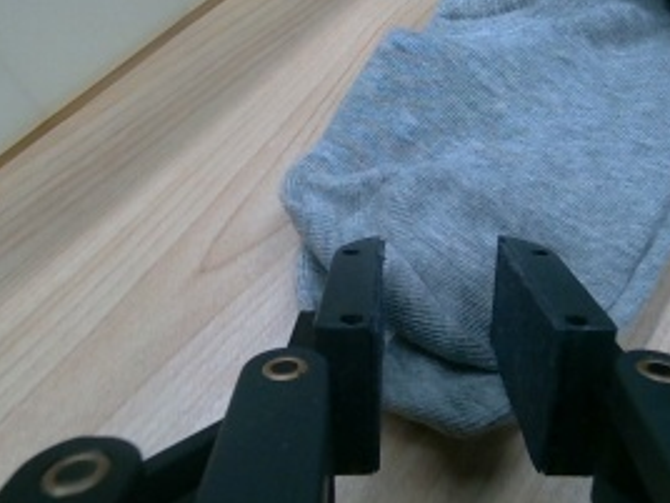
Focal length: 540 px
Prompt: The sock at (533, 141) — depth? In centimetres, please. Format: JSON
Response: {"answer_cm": 12.5}

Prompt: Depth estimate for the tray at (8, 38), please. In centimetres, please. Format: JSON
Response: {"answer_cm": 14.9}

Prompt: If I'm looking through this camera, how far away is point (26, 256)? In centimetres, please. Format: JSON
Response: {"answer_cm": 14.7}

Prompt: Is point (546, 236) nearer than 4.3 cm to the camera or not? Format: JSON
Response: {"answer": false}

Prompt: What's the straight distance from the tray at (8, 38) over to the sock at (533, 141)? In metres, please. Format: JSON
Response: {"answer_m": 0.137}

